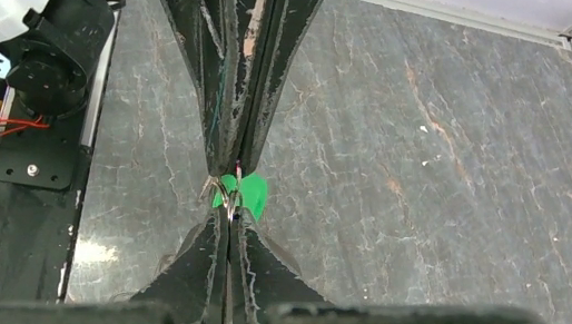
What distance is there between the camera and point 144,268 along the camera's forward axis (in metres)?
0.43

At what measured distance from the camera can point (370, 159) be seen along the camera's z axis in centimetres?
56.8

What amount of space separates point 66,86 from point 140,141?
4.81 inches

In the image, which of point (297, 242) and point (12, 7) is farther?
point (297, 242)

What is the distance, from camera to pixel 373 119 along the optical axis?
23.33 inches

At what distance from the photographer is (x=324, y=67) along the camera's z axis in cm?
59.9

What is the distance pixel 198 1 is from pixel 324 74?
462 mm

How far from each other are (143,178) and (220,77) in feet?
1.15

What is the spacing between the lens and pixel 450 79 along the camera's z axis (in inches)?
26.08

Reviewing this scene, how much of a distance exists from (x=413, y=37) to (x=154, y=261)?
1.493ft

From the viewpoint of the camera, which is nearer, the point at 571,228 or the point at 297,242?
the point at 297,242

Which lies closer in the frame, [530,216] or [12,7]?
[12,7]

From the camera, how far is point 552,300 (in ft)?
1.89

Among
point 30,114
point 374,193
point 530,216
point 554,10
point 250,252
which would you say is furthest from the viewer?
point 554,10

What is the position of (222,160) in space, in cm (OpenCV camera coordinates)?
(-2.0, 0.0, 14.5)

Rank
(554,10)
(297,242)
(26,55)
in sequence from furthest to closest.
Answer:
(554,10) > (297,242) > (26,55)

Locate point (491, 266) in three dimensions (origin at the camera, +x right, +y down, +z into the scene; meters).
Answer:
(0.229, 0.118, 0.567)

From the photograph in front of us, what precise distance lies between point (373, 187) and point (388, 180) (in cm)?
2.3

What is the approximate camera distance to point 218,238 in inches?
4.57

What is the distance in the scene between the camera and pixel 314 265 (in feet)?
1.62

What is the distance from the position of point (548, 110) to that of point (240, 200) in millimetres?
671

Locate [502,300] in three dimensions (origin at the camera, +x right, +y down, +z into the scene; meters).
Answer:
(0.236, 0.152, 0.555)

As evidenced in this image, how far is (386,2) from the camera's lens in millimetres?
688
